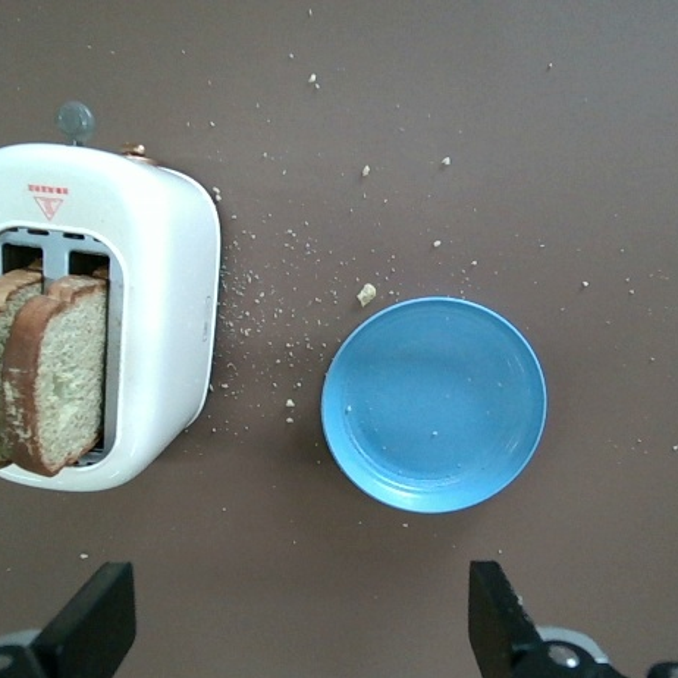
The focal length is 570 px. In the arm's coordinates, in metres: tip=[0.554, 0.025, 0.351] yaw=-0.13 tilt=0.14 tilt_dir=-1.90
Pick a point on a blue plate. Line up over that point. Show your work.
Blue plate: at (433, 395)
Going straight down, the gripper lands at: (338, 337)
Offset right in the image ≈ 0.085 m
Offset up in the image ≈ -0.053 m
Image right, in the arm's axes = (cos(yaw), sin(yaw)) = (cos(-0.13), sin(-0.13)) = (0.992, -0.130)
Image up, in the arm's axes = (-sin(yaw), cos(yaw)) = (0.130, 0.992)
Move = offset right × image right + offset up × image up = 0.085 × (0.992, -0.130) + (-0.053) × (0.130, 0.992) = (0.077, -0.064) m
Goal = tip + move = (0.554, 0.025) + (0.077, -0.064) = (0.631, -0.039) m
Distance to move = √(0.077² + (-0.064)²) = 0.100 m
Lined up to begin with (within 0.02 m)? 0.100 ≥ 0.02, so no
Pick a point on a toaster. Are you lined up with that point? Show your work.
Toaster: at (81, 209)
Going straight down, the gripper lands at: (338, 337)
Offset right in the image ≈ -0.146 m
Offset up in the image ≈ 0.111 m
Image right, in the arm's axes = (cos(yaw), sin(yaw)) = (cos(-0.13), sin(-0.13)) = (0.992, -0.130)
Image up, in the arm's axes = (-sin(yaw), cos(yaw)) = (0.130, 0.992)
Move = offset right × image right + offset up × image up = -0.146 × (0.992, -0.130) + 0.111 × (0.130, 0.992) = (-0.130, 0.129) m
Goal = tip + move = (0.554, 0.025) + (-0.130, 0.129) = (0.424, 0.154) m
Distance to move = √((-0.130)² + 0.129²) = 0.183 m
Lined up (within 0.02 m)? 0.183 ≥ 0.02, so no
